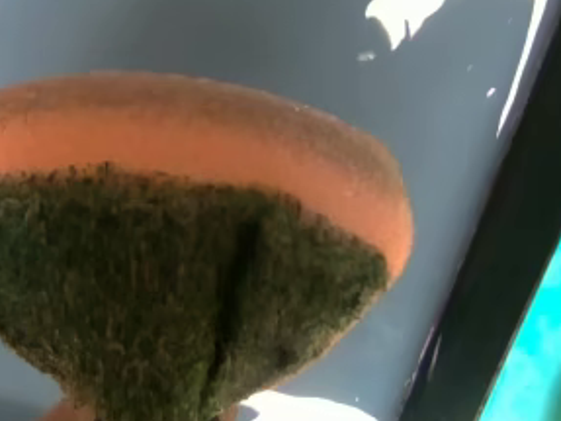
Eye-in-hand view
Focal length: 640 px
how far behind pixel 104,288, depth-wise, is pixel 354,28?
Along the optical axis, pixel 354,28 is offset behind pixel 104,288 by 11.9 cm.
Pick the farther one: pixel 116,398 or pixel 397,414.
Of pixel 116,398 and pixel 397,414, the one farther from the camera is pixel 397,414.
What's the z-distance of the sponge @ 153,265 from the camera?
By my estimate, the sponge @ 153,265 is 6.7 cm from the camera.
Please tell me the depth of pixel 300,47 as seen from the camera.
The depth at pixel 300,47 is 18.9 cm.
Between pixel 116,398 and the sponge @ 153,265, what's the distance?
The distance separating pixel 116,398 and the sponge @ 153,265 is roughly 1.6 cm.
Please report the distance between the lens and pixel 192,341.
Pixel 192,341 appears at a camera distance of 6.9 cm.
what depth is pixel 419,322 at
In this image, the depth of pixel 419,322 is roughly 21.3 cm.
